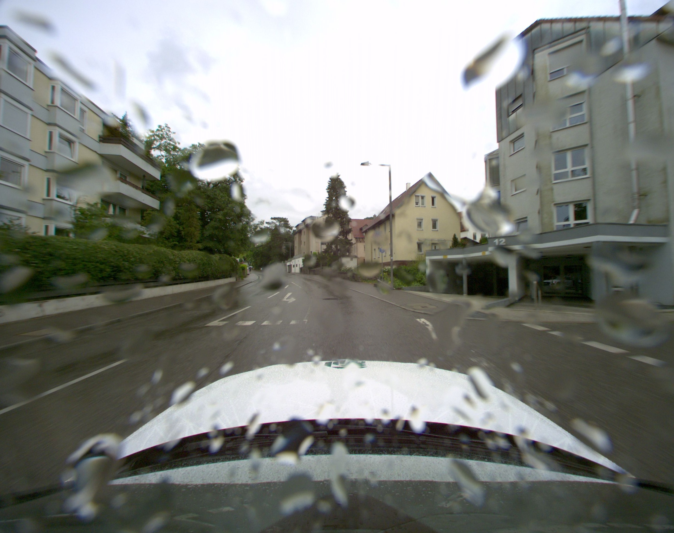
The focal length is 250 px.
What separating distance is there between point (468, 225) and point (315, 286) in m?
51.8

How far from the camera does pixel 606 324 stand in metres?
5.48

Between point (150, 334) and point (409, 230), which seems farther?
point (409, 230)

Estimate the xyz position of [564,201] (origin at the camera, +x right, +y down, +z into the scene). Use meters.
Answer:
(11.35, -3.22, 12.86)

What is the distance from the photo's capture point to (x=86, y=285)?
8.85 meters

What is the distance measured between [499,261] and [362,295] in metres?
14.1

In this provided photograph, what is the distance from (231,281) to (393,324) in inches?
880

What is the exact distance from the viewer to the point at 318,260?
167 feet

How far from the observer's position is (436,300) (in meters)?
10.4

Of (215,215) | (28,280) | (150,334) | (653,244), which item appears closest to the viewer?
(150,334)

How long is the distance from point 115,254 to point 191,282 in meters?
7.15

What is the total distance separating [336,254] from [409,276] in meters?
24.3

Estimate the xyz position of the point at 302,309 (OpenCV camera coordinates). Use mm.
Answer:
(-1470, 1656, 9513)

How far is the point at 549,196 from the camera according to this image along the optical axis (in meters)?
13.2

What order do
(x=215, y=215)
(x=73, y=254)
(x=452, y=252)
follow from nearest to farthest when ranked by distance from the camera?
(x=73, y=254), (x=452, y=252), (x=215, y=215)

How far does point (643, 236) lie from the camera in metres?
9.73

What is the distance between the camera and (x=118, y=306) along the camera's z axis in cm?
992

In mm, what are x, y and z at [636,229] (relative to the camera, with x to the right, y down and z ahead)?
(11302, -1334, 9656)

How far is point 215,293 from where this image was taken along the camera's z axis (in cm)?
1570

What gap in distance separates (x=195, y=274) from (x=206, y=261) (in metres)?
1.81

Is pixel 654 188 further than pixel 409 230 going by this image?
No

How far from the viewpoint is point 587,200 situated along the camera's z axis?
41.0ft

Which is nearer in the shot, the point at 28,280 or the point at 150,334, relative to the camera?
the point at 150,334
